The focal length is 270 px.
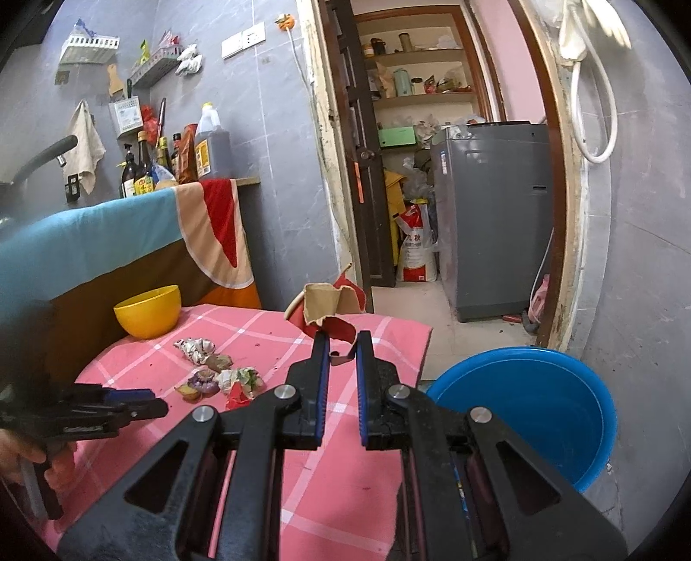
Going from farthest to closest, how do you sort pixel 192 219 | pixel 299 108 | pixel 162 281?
1. pixel 299 108
2. pixel 192 219
3. pixel 162 281

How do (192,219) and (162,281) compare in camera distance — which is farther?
(192,219)

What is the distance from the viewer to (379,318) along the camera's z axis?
0.343 meters

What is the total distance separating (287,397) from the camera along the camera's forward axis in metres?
0.074

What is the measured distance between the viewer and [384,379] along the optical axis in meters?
0.087

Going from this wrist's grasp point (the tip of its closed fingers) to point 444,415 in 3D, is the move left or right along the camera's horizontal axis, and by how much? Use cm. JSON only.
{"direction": "right", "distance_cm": 3.1}

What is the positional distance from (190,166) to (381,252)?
1.170m

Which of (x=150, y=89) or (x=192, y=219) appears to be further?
(x=150, y=89)

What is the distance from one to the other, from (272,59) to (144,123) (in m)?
0.572

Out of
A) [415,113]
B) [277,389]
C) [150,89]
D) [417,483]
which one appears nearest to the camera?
[417,483]

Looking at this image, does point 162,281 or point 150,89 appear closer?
point 162,281

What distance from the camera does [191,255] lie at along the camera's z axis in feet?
1.724

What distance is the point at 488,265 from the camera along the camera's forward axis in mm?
990

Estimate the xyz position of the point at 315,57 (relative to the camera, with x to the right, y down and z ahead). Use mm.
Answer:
(-74, -617, 566)

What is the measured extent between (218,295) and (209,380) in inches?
15.33

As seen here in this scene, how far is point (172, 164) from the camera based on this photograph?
0.726m

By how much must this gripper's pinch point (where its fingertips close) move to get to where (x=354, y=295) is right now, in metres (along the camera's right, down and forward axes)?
(0.006, -0.026, 0.006)

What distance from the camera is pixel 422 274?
160.0 cm

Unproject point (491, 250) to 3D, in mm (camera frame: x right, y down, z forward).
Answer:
(618, -98, 964)

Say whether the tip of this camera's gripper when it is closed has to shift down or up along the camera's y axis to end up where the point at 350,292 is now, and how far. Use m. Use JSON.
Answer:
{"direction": "up", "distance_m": 0.027}

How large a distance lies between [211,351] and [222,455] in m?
0.292

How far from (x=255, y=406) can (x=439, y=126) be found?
1.947 m

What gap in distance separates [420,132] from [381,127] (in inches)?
12.16

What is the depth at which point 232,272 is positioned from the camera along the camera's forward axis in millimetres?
634

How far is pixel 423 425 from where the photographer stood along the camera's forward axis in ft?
0.202

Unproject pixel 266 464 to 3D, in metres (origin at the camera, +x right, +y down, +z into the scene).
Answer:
(-0.018, 0.045, 0.049)

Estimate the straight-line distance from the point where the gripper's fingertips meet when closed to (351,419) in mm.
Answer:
97
